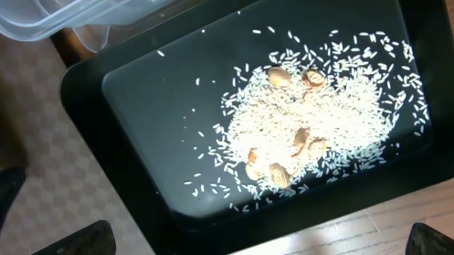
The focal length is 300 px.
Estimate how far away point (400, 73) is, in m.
0.238
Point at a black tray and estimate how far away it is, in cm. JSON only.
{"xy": [193, 231], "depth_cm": 29.1}
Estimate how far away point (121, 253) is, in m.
0.304
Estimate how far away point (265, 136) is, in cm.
25.5
